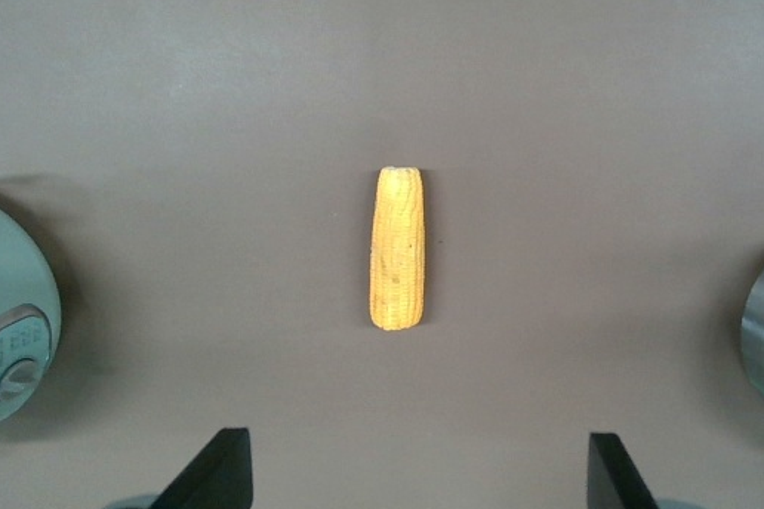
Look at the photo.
To grab the yellow corn cob @ (397, 246), do I steer left or right? Answer in JSON.
Answer:
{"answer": "left"}
What is the remaining forward travel for the fingers to reach the yellow corn cob @ (397, 246) in millimeters? Answer in JSON.
Answer:
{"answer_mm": 361}
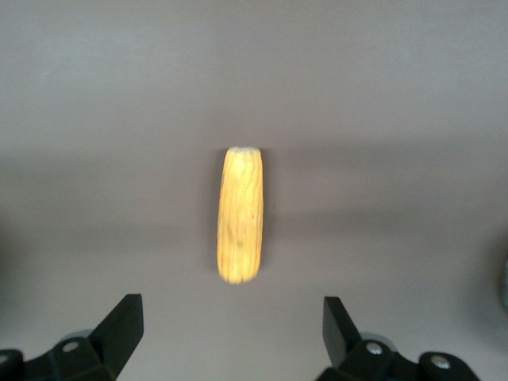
What is the remaining forward travel for the fingers to reach the yellow corn cob @ (240, 204) in millimeters? Answer in JSON.
Answer:
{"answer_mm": 160}
